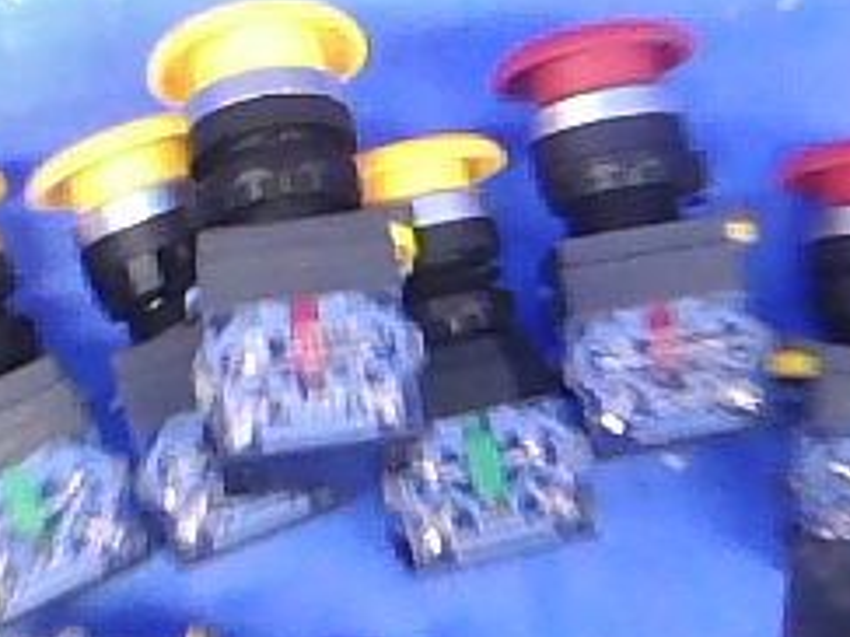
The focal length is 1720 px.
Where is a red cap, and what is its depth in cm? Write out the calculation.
Position in the image: (617, 50)
Endpoints: (493, 78), (696, 39)
Apparent size = sqrt((696 - 493)**2 + (78 - 39)**2) = 207 px
True size ~ 3.7 cm
Depth = focal length * true size / apparent size = 1720 * 3.7 / 207 = 30.7 cm
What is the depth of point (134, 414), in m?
0.293
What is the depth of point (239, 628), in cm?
31.2
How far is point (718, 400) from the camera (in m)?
0.296
